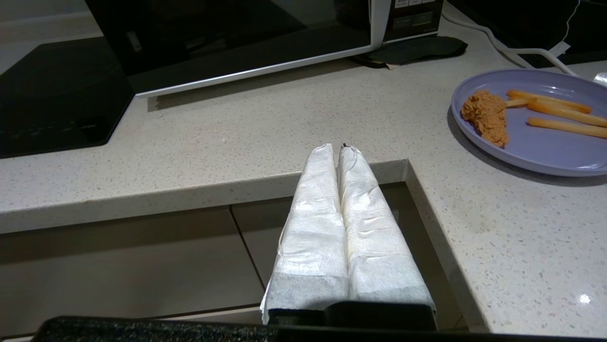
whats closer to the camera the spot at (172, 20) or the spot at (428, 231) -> The spot at (428, 231).
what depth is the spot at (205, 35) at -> 394 millimetres.
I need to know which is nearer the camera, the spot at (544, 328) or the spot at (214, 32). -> The spot at (544, 328).
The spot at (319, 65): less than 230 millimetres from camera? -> No.
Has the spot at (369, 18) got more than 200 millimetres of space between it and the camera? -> Yes.
